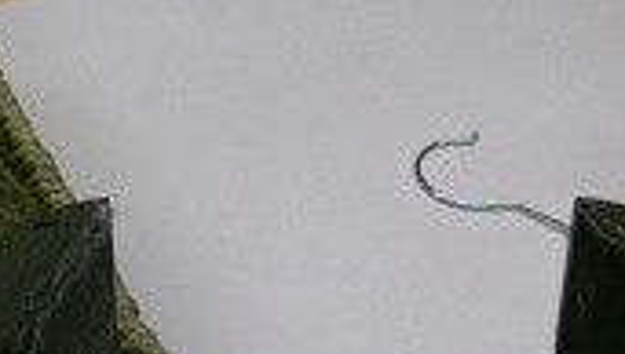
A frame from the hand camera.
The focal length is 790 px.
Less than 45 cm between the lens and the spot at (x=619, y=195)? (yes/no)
yes

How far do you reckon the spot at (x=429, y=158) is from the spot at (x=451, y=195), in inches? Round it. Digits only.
1

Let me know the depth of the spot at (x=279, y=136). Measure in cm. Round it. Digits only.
37

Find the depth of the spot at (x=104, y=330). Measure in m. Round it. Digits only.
0.10

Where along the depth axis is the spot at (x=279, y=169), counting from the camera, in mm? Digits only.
354

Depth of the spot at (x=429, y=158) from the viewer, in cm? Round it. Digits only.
37

